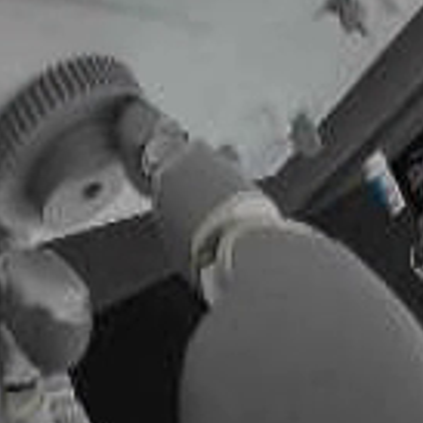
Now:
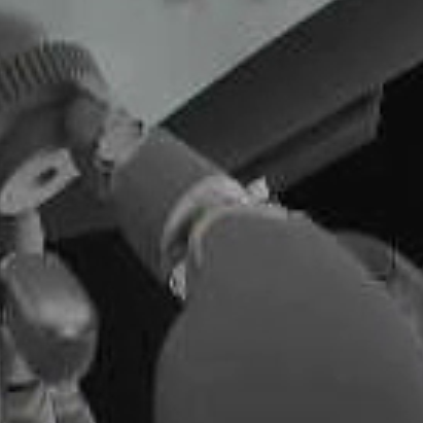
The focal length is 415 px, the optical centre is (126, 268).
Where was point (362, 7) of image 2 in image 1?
out of view
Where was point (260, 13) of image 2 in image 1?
[394, 18]
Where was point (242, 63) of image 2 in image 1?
[379, 54]
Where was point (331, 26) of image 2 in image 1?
out of view
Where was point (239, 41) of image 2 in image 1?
[380, 41]
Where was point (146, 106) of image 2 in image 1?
[323, 105]
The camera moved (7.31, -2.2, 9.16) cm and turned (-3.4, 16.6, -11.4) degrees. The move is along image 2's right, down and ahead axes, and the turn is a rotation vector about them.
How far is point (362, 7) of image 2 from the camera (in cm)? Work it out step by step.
In image 1: out of view, so can't triangulate
Depth by eye ≈ 23.0 cm
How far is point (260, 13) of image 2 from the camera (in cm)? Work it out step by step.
In image 1: (394, 18)
Lens distortion: too large to triangulate
Depth by eye ≈ 18.7 cm
